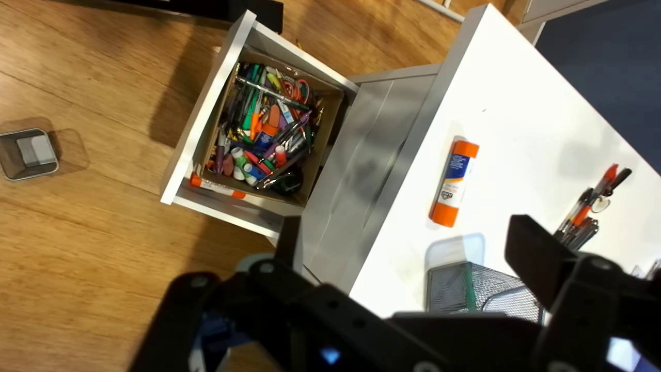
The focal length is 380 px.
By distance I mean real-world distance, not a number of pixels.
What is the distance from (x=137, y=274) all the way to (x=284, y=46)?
0.800m

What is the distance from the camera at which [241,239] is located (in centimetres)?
117.1

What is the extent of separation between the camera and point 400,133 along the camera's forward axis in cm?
54.3

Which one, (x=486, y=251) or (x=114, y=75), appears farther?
(x=114, y=75)

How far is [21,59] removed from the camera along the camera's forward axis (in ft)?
2.876

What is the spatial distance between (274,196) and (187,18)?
1.976 ft

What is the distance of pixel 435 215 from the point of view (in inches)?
18.79

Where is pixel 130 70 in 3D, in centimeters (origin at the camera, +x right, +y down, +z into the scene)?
(-51.7, -30.2, 96.6)

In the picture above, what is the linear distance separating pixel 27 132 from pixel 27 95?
0.302 ft

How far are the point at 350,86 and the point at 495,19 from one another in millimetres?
287

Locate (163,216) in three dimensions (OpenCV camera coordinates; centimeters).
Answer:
(-47.5, 7.8, 106.4)

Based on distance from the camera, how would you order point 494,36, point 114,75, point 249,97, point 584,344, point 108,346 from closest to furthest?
1. point 584,344
2. point 494,36
3. point 249,97
4. point 114,75
5. point 108,346

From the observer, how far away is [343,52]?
1.190 metres

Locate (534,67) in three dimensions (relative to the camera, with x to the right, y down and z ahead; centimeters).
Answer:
(27.1, -16.3, 51.1)

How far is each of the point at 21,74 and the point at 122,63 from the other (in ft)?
0.691

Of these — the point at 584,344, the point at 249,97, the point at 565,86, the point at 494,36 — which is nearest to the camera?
the point at 584,344

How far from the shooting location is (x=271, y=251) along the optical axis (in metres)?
1.218

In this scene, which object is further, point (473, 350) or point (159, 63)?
point (159, 63)

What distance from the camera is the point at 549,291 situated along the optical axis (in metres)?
0.128

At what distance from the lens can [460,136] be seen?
1.592ft

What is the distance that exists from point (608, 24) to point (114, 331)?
6.145 ft

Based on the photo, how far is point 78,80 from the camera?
0.927 m
